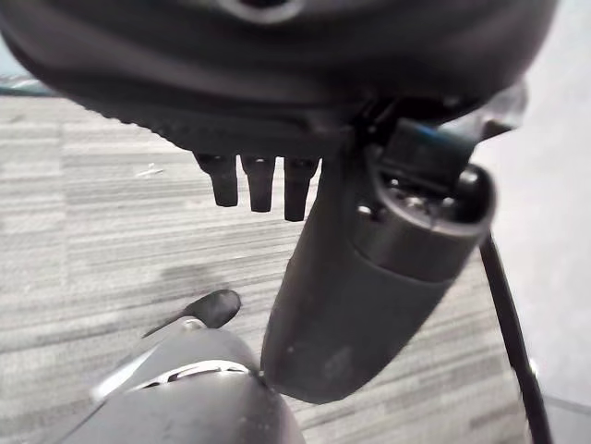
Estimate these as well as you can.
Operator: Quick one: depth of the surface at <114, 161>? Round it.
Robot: Its depth is about 24in.
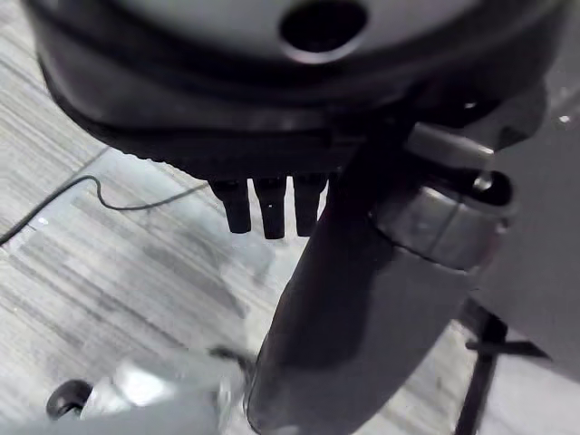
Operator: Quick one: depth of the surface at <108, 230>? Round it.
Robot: Its depth is about 22in.
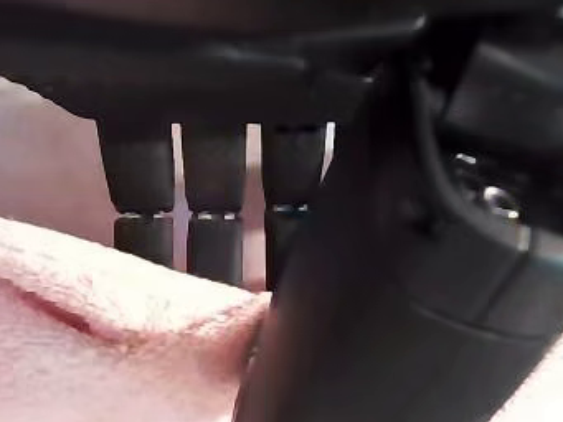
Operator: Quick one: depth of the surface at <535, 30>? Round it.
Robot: Its depth is about 2in.
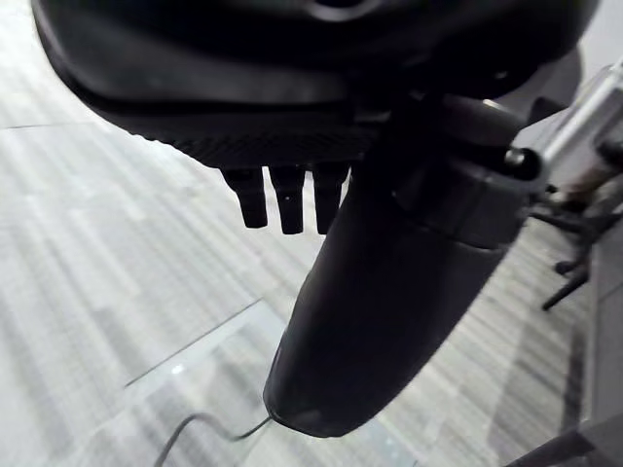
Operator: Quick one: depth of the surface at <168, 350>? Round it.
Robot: Its depth is about 24in.
